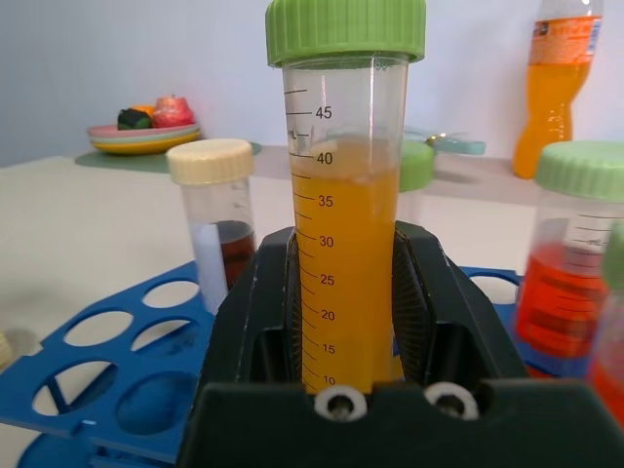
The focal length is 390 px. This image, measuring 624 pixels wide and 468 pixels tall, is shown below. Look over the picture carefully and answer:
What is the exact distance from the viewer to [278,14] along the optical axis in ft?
0.238

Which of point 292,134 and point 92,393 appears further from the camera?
point 92,393

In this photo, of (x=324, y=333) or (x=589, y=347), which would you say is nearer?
(x=324, y=333)

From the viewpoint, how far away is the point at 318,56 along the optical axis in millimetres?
73

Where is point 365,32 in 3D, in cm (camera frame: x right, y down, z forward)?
(1.0, -3.6, 6.9)

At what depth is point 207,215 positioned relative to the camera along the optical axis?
15.4 centimetres

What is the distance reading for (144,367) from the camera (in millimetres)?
146

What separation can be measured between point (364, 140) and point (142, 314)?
5.65 inches

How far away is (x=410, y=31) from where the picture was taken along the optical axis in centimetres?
7.3

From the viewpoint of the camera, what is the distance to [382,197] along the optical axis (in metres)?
0.086

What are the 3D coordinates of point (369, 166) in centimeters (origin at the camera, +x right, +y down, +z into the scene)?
(1.3, -1.5, 8.2)

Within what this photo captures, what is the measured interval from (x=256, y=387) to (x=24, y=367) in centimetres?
14.1

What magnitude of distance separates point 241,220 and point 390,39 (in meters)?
0.103

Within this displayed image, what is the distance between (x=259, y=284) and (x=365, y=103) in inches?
1.65

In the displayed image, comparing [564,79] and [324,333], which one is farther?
[564,79]

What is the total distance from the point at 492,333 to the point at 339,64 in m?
0.056

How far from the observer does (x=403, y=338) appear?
3.39 inches

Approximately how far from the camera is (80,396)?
18.5 cm

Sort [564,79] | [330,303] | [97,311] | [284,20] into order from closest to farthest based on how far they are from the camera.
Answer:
[284,20] → [330,303] → [97,311] → [564,79]

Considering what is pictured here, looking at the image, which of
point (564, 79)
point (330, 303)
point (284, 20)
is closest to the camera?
point (284, 20)

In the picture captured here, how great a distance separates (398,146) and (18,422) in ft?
0.498

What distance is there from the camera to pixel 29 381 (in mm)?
142

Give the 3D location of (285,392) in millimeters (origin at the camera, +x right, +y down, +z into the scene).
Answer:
(-4, 24, 57)
